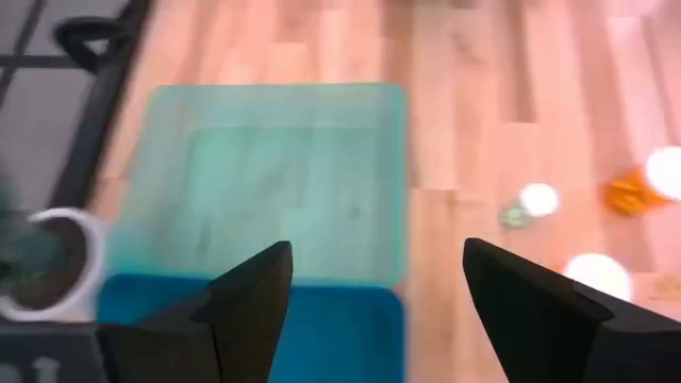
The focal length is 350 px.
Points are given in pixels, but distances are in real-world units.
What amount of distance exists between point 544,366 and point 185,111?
1.441 feet

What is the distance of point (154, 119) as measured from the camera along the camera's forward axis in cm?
41.7

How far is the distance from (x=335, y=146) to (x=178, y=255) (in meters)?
0.204

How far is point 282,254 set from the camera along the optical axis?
0.094m

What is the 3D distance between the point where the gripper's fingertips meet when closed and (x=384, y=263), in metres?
0.236

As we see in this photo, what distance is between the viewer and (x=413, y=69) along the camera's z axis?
1.325ft

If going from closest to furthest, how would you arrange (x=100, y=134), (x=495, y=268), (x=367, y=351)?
(x=495, y=268) < (x=367, y=351) < (x=100, y=134)

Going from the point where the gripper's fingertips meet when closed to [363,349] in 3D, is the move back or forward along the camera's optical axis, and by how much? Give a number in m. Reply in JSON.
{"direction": "forward", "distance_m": 0.209}

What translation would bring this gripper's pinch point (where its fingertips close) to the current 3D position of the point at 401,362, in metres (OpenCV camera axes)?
(0.041, 0.129, 0.195)

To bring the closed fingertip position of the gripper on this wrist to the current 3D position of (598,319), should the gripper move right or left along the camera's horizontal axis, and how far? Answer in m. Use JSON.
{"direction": "right", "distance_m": 0.033}

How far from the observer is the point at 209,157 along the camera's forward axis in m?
0.393

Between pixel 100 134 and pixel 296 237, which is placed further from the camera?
pixel 100 134

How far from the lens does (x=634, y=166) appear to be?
345 mm

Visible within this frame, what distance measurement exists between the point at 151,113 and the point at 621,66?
0.551 metres

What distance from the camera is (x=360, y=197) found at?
0.362 metres

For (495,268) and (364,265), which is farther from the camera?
(364,265)

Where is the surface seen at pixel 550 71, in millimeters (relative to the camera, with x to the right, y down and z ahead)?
(235, -140, 388)

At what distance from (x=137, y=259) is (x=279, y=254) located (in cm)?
34.1

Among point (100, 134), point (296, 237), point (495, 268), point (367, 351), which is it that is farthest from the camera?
point (100, 134)

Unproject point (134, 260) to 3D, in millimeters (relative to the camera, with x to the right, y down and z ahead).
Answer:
(-222, 69, 363)

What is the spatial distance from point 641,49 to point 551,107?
13.1 centimetres

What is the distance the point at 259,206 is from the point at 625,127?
0.396 metres

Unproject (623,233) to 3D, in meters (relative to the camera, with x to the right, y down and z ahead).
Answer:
(0.267, 0.037, 0.326)

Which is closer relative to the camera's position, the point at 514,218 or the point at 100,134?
the point at 514,218

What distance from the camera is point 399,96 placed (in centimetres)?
39.4

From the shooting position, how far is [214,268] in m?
0.355

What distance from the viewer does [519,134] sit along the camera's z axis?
1.204ft
